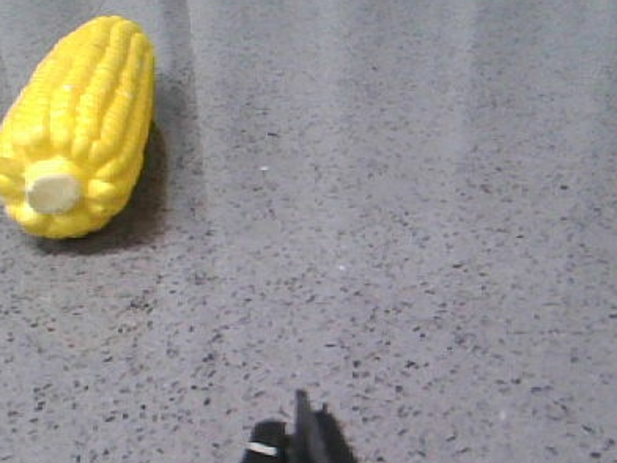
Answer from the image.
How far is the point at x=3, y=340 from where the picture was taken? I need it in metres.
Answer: about 0.225 metres
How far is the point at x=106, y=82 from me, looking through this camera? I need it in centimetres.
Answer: about 27.9 centimetres
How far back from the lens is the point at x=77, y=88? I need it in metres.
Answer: about 0.266 metres
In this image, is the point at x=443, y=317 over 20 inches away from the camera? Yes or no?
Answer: no
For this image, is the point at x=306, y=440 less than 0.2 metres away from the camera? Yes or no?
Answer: yes
